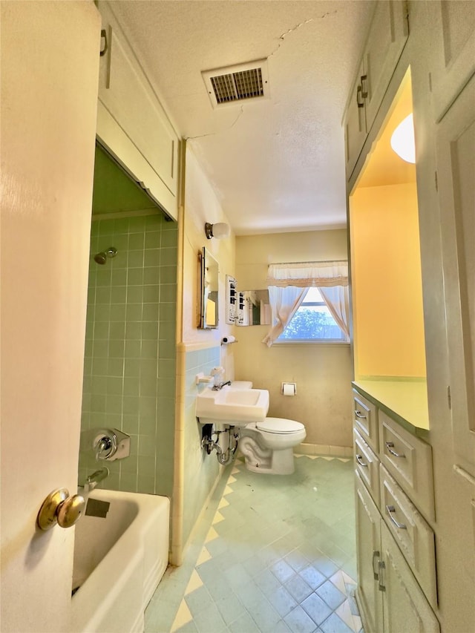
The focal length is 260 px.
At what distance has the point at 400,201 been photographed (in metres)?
1.28

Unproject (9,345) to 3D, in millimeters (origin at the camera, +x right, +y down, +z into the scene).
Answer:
(-342, 43, 385)

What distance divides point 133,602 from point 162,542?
37cm

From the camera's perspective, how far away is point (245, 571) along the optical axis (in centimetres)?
134

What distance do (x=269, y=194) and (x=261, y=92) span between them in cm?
96

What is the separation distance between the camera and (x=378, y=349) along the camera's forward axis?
4.11ft

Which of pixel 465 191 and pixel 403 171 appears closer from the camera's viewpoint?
pixel 465 191

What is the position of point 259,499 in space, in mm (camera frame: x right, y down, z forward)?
(165, 1373, 1930)

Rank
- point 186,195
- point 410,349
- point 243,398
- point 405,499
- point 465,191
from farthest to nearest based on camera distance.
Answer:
point 243,398 > point 186,195 > point 410,349 > point 405,499 > point 465,191

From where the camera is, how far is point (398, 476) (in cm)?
75

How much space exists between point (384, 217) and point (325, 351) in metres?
1.70

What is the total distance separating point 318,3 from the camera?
0.92 meters

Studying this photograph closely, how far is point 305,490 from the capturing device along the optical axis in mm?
2033

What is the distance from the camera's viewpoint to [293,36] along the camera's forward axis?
1023 mm

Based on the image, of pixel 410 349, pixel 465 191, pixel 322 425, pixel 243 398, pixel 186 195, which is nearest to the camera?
pixel 465 191

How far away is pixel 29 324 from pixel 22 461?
0.22m

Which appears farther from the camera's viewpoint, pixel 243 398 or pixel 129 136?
pixel 243 398

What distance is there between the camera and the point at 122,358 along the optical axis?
1.56 m

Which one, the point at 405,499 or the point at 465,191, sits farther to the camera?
the point at 405,499

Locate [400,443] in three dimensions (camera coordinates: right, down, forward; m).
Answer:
(0.46, 0.36, 0.73)

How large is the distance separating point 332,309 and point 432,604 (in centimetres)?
232

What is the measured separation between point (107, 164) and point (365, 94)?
1.15 meters

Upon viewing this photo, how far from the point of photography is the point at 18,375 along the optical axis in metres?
0.40
